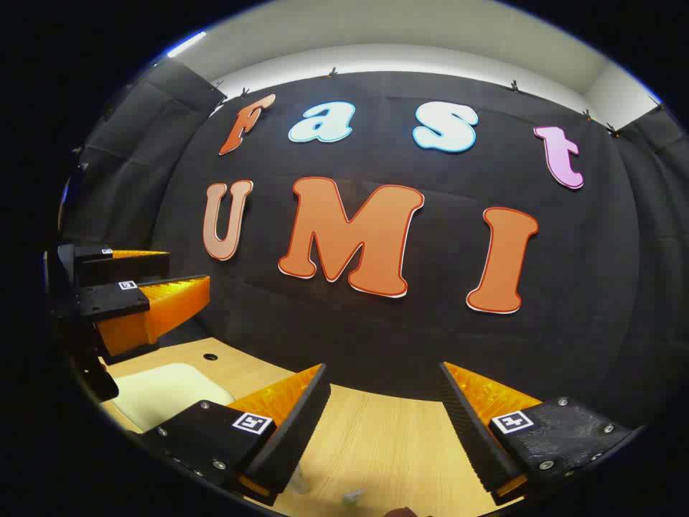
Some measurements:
Estimate how far from the lens the spot at (547,306) is.
(1) 8.7 inches (2) 17.6 inches (3) 2.1 inches (4) 4.3 inches

2

Estimate how far from the lens the spot at (369,278) is.
(1) 13.3 inches (2) 23.2 inches

2

Estimate how far from the lens the spot at (499,363) is.
(1) 40.2 inches (2) 19.3 inches

2

Estimate how far from the lens the spot at (201,197) is.
(1) 17.1 inches (2) 31.8 inches

2

Estimate how far from the lens the spot at (504,135) is.
(1) 18.6 inches (2) 8.0 inches (3) 28.3 inches (4) 12.2 inches

1

Estimate how far from the lens the spot at (447,289) is.
(1) 9.6 inches (2) 4.4 inches (3) 21.1 inches (4) 46.3 inches

3

